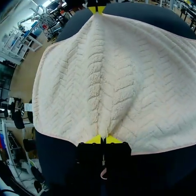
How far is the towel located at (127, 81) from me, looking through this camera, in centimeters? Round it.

approx. 14 centimeters

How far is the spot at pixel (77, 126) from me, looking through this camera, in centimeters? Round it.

approx. 16 centimeters

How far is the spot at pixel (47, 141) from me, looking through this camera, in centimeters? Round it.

approx. 21 centimeters

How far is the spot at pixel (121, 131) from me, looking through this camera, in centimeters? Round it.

approx. 13 centimeters

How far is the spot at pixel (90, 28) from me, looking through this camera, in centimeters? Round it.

approx. 19 centimeters

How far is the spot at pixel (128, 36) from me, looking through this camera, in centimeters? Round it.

approx. 16 centimeters

